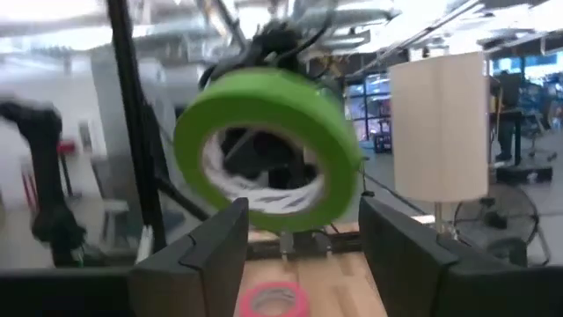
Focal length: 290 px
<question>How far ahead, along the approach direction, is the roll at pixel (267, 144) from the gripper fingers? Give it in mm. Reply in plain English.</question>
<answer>The forward offset of the roll at pixel (267, 144) from the gripper's fingertips along the approach axis is 132 millimeters.</answer>
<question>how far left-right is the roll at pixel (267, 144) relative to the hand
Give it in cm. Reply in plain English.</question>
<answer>The sideways correction needed to align the end effector with the roll at pixel (267, 144) is 2.0 centimeters left.</answer>
